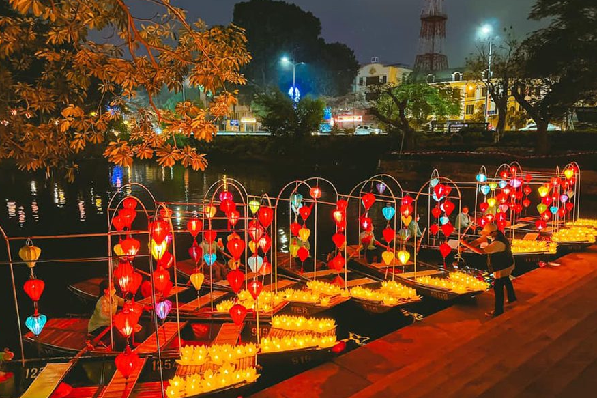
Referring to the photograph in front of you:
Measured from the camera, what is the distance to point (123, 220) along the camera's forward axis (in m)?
7.51

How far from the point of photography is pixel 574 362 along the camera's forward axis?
447cm

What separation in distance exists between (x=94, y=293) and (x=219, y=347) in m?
4.66

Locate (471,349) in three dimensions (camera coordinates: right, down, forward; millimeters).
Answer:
(2099, 1826, 5520)

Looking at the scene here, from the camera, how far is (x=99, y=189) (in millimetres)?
29742

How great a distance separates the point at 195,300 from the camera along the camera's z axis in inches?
339

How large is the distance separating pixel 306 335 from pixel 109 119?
4.15 m

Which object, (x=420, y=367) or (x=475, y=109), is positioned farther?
(x=475, y=109)

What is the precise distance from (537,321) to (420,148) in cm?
2910

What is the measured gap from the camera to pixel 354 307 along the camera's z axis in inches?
372

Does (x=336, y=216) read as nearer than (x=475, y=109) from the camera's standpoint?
Yes

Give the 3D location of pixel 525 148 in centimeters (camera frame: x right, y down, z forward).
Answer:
(1478, -329, 2974)

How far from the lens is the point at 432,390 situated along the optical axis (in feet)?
15.0

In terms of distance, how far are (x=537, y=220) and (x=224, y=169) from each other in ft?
105

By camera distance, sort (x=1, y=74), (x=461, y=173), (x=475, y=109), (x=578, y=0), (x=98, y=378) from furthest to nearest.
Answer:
(x=475, y=109) → (x=461, y=173) → (x=578, y=0) → (x=98, y=378) → (x=1, y=74)

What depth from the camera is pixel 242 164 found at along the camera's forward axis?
46633 millimetres

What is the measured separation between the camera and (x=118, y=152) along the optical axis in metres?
4.65

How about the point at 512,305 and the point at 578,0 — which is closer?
the point at 512,305

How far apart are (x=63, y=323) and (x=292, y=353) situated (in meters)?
4.20

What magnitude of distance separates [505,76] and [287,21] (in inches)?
1073

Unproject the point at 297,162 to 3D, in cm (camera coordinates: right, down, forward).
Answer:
(-13, -342, 4323)

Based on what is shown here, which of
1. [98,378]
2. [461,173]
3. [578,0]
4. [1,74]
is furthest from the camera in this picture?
[461,173]

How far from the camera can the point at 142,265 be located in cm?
1384
